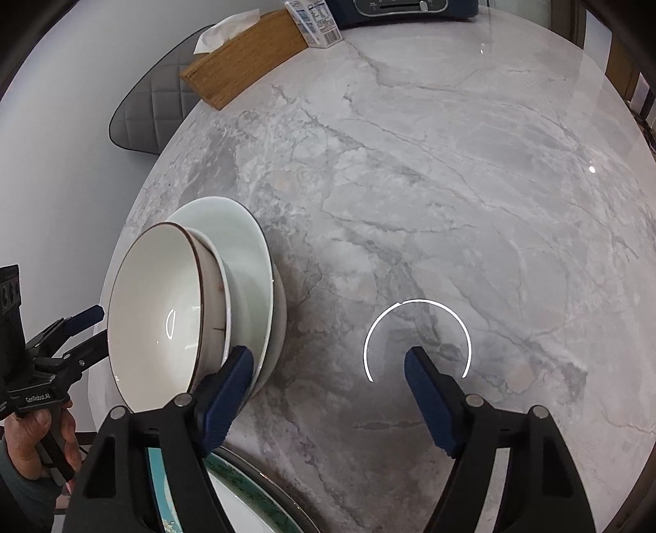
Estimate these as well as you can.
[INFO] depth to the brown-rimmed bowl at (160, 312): 153 mm
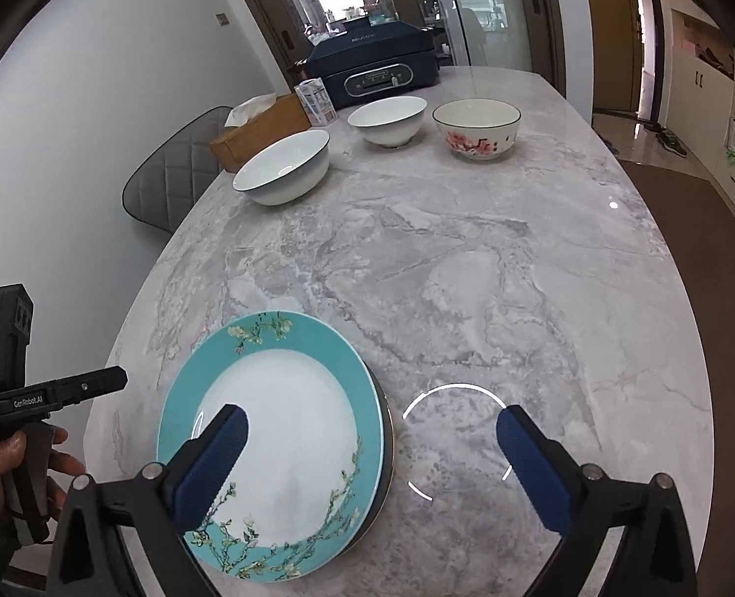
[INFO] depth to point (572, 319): 200 mm
